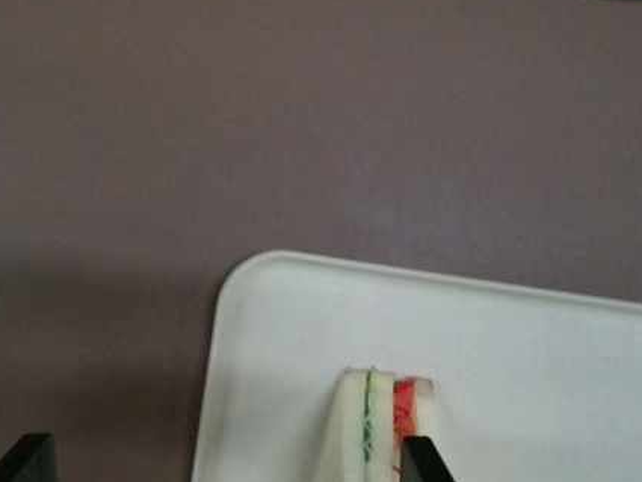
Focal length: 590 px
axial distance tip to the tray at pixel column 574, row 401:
152 mm.
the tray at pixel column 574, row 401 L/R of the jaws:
Right.
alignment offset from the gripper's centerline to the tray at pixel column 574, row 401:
Right 179 mm, down 55 mm.
